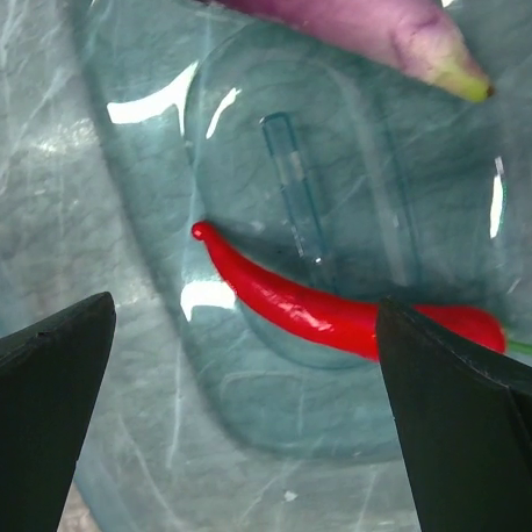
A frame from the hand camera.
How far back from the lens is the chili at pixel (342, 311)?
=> 0.208 meters
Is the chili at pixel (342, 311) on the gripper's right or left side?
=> right
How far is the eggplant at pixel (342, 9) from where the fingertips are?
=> 0.117 meters
